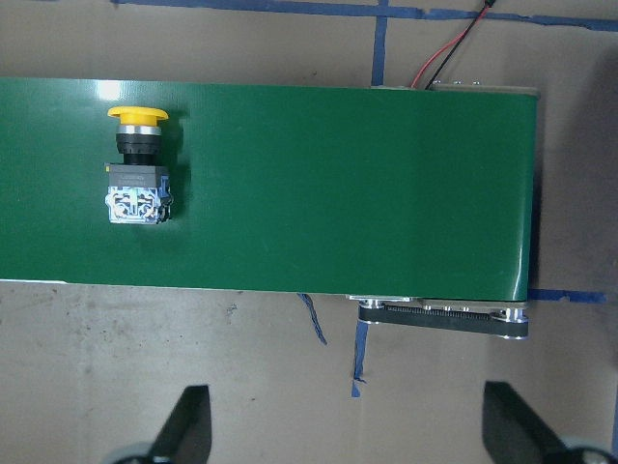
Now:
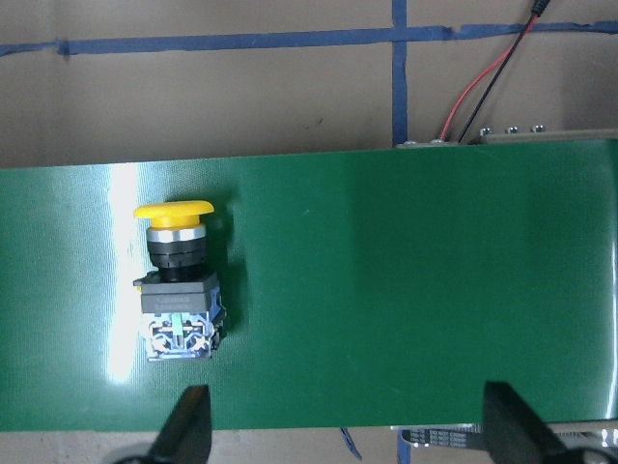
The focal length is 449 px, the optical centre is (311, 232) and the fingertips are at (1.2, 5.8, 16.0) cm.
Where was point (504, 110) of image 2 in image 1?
[458, 76]
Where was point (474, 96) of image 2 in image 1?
[436, 64]
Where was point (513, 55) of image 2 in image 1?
[468, 34]
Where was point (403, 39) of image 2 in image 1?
[385, 15]
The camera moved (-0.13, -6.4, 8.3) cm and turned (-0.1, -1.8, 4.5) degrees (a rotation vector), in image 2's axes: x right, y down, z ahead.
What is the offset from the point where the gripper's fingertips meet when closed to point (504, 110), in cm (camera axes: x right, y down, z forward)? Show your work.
Match in image 1: (458, 76)
Lens distortion: small
Without the rotation = (458, 76) rotated by (0.1, 1.8, -4.5) degrees = (461, 62)
Parallax in y = 62 - 110 = -48 px
Pixels from centre = 62 - 232 = -170 px
Depth = (focal length * move down - pixels from centre * move ahead) / parallax = (449 * (-6.4) - (-170) * 8.3) / (-48) = (-2873.6 - (-1411)) / (-48) = -1462.6 / (-48) = 30.5 cm
Right of the camera = (x - centre x) * depth / focal length = (504 - 311) * 30.5 / 449 = 13.1 cm
Down from the camera = (y - centre y) * depth / focal length = (110 - 232) * 30.5 / 449 = -8.3 cm
From the fingertips = (right, down, depth) - fingertips = (13.1, -8.3, 30.5) - (1.2, 5.8, 16.0) = (11.9, -14.1, 14.5) cm
Would closing now pinch that exact spot? no
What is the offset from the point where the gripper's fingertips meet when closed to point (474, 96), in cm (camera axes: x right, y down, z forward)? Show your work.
Match in image 1: (436, 64)
Lens distortion: small
Without the rotation = (436, 64) rotated by (0.1, 1.8, -4.5) degrees = (438, 52)
Parallax in y = 52 - 96 = -44 px
Pixels from centre = 52 - 232 = -180 px
Depth = (focal length * move down - pixels from centre * move ahead) / parallax = (449 * (-6.4) - (-180) * 8.3) / (-44) = (-2873.6 - (-1494)) / (-44) = -1379.6 / (-44) = 31.4 cm
Right of the camera = (x - centre x) * depth / focal length = (474 - 311) * 31.4 / 449 = 11.4 cm
Down from the camera = (y - centre y) * depth / focal length = (96 - 232) * 31.4 / 449 = -9.5 cm
From the fingertips = (right, down, depth) - fingertips = (11.4, -9.5, 31.4) - (1.2, 5.8, 16.0) = (10.2, -15.3, 15.4) cm
Would closing now pinch that exact spot? no
